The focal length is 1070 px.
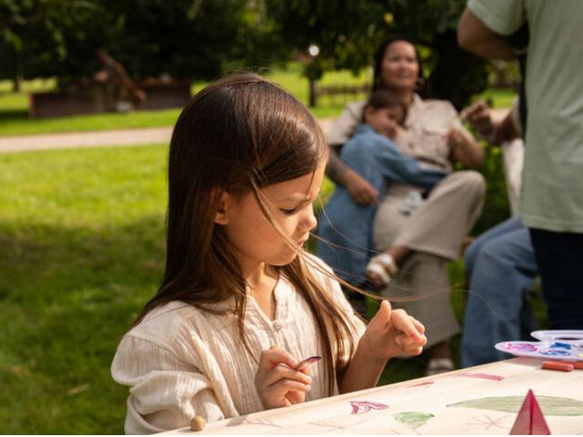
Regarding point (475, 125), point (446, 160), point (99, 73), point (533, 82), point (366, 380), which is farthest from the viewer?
point (99, 73)

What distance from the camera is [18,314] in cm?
579

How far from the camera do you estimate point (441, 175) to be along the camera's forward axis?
475 centimetres

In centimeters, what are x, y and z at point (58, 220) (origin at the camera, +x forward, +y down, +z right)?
(891, 2, -195)

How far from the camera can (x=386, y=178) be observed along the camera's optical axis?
4.69 metres

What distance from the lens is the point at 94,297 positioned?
6.17m

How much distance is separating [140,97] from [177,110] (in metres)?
0.84

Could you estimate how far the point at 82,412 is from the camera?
4.23 metres

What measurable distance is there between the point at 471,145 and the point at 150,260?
318 centimetres

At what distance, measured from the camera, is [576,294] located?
2.92 m

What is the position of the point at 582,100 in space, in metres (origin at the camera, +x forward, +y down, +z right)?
(2.74, -0.30, 0.74)

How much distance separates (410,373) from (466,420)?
129 inches

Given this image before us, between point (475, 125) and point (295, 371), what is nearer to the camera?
point (295, 371)

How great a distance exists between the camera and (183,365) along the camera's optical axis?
1779mm

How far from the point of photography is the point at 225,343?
185 cm

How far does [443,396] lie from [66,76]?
23125 millimetres

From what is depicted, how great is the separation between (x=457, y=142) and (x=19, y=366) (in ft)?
7.23

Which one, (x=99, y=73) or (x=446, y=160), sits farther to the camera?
(x=99, y=73)

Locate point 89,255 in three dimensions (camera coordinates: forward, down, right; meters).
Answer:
(7.47, 0.26, -1.41)

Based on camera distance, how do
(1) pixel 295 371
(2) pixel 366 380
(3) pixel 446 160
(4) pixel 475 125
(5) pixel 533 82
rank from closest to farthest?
(1) pixel 295 371 → (2) pixel 366 380 → (5) pixel 533 82 → (4) pixel 475 125 → (3) pixel 446 160

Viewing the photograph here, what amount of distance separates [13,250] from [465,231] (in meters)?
4.10

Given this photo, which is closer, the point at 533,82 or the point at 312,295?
the point at 312,295

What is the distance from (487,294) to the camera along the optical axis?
404 cm
